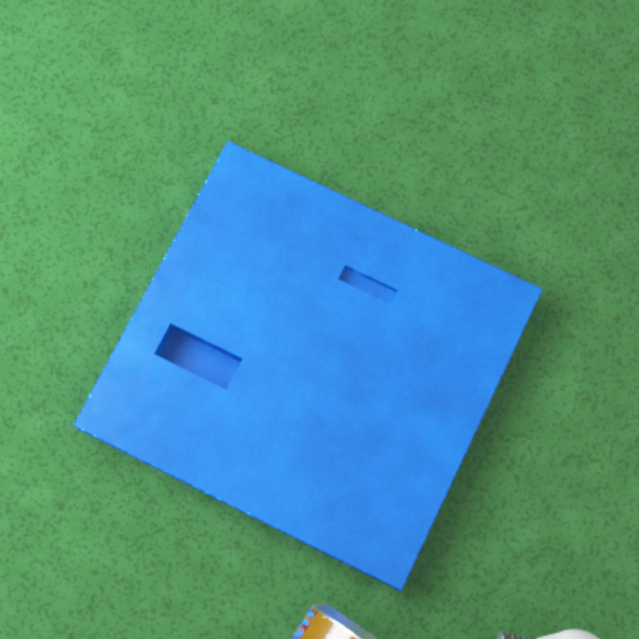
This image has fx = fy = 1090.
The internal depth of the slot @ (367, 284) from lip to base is 5 mm.
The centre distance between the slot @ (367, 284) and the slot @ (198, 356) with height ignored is 93 mm.
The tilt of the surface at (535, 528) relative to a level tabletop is 0°.
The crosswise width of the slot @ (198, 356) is 18 mm.
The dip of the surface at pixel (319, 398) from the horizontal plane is 0°.
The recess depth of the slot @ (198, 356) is 14 mm.
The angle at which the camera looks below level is 76°.
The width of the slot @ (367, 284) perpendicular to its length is 8 mm.
